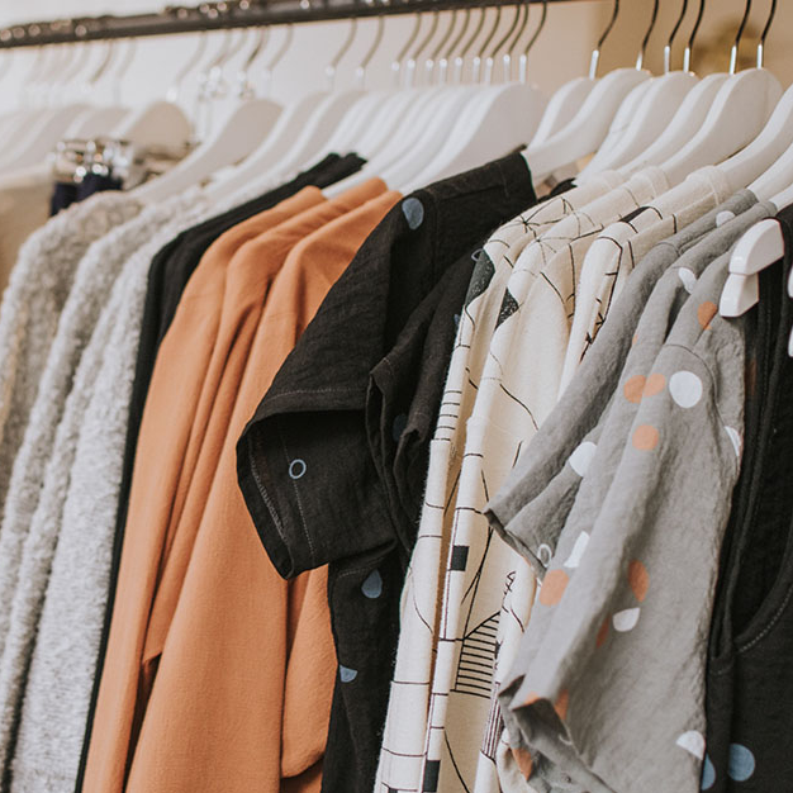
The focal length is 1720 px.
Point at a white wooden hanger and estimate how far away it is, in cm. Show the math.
Position in the image: (276, 134)
Opposite edges: (219, 198), (293, 24)
Apparent size = √((293 − 219)² + (198 − 24)²) = 189 px
Real size ≈ 19.0 cm
Distance = focal length × real size ÷ apparent size = 1720 × 19.0 ÷ 189 = 172.9 cm
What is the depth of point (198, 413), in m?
1.464
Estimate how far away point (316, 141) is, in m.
1.737
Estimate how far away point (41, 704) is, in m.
1.540
